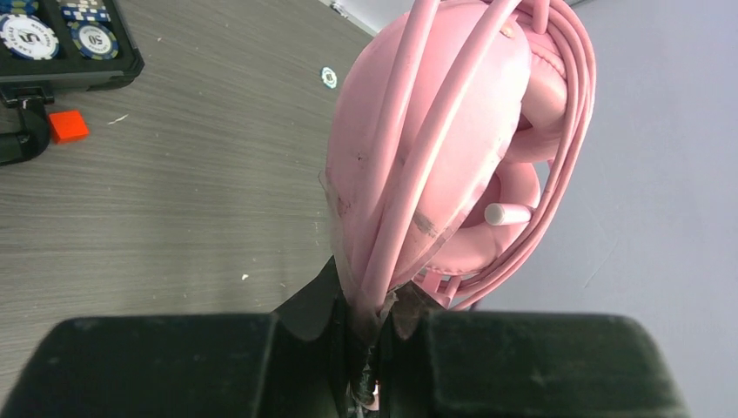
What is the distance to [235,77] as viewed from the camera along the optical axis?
0.546 m

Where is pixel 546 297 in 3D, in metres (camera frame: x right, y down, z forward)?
(0.366, 0.176, 0.767)

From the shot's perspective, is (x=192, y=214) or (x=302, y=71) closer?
(x=192, y=214)

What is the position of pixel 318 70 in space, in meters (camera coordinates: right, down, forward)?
(-0.091, -0.259, 0.687)

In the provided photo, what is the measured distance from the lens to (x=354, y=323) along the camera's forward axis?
96mm

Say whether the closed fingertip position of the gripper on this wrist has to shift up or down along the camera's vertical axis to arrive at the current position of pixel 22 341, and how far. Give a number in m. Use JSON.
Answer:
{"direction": "down", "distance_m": 0.099}

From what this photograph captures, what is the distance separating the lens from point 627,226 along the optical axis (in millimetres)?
688

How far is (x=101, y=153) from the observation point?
15.80 inches

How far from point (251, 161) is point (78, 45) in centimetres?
23.6

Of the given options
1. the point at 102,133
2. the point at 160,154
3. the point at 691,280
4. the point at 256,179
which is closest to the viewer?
the point at 102,133

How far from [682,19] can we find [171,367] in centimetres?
91.7

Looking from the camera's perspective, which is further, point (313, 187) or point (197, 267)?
point (313, 187)

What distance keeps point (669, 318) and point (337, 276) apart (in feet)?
2.507

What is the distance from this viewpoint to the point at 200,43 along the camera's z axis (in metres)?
0.510

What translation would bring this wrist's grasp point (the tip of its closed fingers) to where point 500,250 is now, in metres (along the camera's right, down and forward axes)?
(0.064, 0.000, 0.024)

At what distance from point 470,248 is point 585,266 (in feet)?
2.204

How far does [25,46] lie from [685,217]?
90.8cm

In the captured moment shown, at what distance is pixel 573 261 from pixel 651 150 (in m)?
0.244

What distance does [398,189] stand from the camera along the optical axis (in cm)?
8.4

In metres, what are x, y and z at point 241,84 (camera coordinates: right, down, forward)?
(-0.188, -0.187, 0.554)

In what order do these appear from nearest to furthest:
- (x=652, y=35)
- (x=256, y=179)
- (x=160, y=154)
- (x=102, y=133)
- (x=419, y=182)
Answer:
(x=419, y=182) < (x=102, y=133) < (x=160, y=154) < (x=256, y=179) < (x=652, y=35)

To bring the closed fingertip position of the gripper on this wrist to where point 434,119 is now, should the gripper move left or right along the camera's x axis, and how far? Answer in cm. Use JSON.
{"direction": "right", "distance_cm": 1.7}

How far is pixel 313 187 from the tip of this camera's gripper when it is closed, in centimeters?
49.7

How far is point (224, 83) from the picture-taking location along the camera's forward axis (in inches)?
20.92

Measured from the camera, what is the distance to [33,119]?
0.336 metres

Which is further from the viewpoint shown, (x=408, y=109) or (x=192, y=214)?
(x=192, y=214)

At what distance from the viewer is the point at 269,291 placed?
1.769 feet
